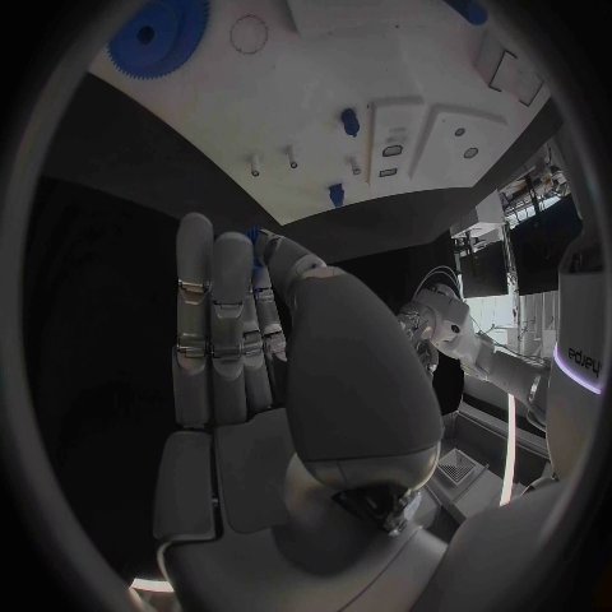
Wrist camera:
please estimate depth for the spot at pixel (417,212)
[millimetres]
Roughly 310 millimetres.
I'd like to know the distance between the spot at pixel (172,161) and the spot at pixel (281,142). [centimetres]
Just about 11.3 centimetres.
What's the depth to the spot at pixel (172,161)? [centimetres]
About 11.9 centimetres from the camera.
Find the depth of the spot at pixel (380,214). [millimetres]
Its depth is about 319 millimetres.
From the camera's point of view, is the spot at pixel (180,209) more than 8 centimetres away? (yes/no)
Yes.
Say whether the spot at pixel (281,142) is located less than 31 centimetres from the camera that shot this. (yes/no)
Yes.
